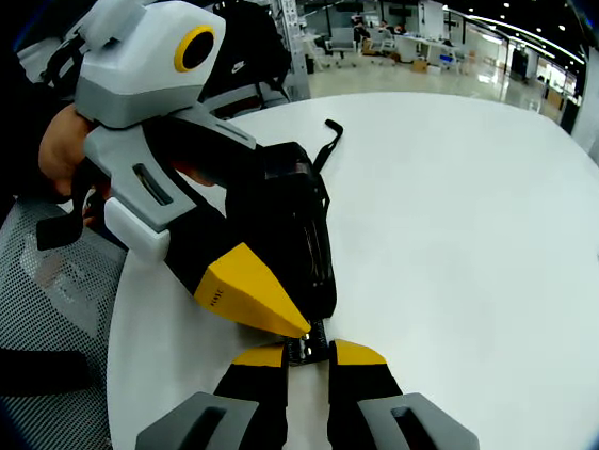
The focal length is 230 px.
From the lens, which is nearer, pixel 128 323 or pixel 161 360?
pixel 161 360

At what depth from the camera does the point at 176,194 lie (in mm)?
88

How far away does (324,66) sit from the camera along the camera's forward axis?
2947mm

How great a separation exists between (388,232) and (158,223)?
0.476 feet

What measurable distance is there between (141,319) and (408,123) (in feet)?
1.20

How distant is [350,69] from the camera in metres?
2.72

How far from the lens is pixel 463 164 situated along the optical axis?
7.30 inches

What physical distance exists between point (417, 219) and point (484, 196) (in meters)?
0.08

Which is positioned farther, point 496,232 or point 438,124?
point 438,124

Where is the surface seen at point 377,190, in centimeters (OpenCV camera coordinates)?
(6.7, -3.0, 18.3)

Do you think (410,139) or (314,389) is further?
(410,139)

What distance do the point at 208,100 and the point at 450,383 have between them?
1.09 metres

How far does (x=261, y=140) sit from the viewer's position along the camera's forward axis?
307 millimetres

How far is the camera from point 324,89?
226.6cm

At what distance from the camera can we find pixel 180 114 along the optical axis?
121mm

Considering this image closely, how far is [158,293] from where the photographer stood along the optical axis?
160 mm

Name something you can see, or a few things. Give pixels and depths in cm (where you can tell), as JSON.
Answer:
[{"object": "blade", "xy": [309, 346], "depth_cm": 10.8}, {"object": "mesh chair", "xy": [41, 279]}]

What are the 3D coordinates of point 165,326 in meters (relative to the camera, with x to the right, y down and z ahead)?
(-0.105, 0.078, 0.141)
